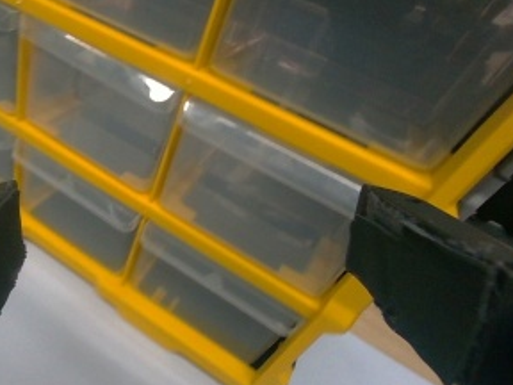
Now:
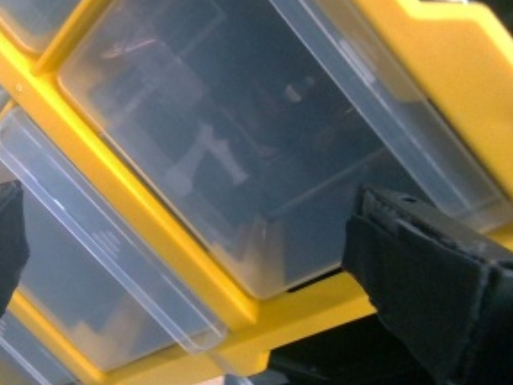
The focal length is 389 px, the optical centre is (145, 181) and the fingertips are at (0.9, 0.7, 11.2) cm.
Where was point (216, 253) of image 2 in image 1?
[377, 148]
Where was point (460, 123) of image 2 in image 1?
out of view
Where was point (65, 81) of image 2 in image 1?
[218, 67]
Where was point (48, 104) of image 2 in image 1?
[211, 84]
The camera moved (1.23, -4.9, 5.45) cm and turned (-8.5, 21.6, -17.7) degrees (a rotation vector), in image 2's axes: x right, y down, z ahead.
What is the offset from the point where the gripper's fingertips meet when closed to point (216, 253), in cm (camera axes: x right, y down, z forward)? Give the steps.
Same point in image 1: (377, 148)
Lens distortion: small
With the camera's turn undone = (377, 148) rotated by (8.5, -21.6, 17.7) degrees = (219, 140)
Shift in y = 140 - 253 = -113 px
Pixels from centre = 140 - 181 = -41 px
Depth = (focal length × move down - pixels from centre × move ahead) / shift = (389 × (-4.9) - (-41) × 5.45) / (-113) = (-1906.1 - (-223.45)) / (-113) = -1682.65 / (-113) = 14.9 cm
Right of the camera = (x - centre x) × depth / focal length = (216 - 145) × 14.9 / 389 = 2.7 cm
Down from the camera = (y - centre y) × depth / focal length = (253 - 181) × 14.9 / 389 = 2.8 cm
From the fingertips = (right, down, depth) - fingertips = (2.7, 2.8, 14.9) - (0.9, 0.7, 11.2) = (1.8, 2.1, 3.7) cm
Between the fingers? no
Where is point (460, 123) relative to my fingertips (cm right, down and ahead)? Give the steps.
Same point in image 1: out of view, so can't triangulate
Depth by eye ≈ 8.7 cm
Right of the camera = (x - centre x) × depth / focal length = (460 - 145) × 8.7 / 389 = 7.0 cm
Down from the camera = (y - centre y) × depth / focal length = (123 - 181) × 8.7 / 389 = -1.3 cm
From the fingertips = (right, down, depth) - fingertips = (7.0, -1.3, 8.7) - (0.9, 0.7, 11.2) = (6.1, -2.0, -2.5) cm
Between the fingers? no
